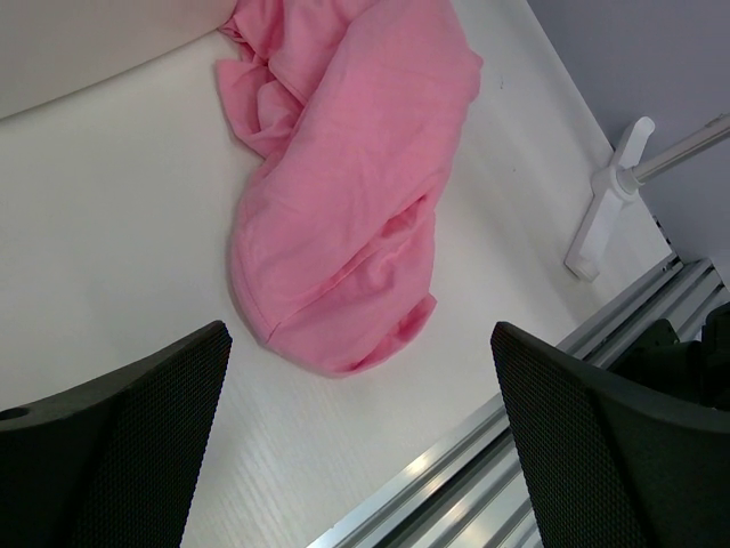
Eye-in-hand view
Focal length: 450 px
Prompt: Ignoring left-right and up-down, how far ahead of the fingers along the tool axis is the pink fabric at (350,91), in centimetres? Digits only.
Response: 22.3

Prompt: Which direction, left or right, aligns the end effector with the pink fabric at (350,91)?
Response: left

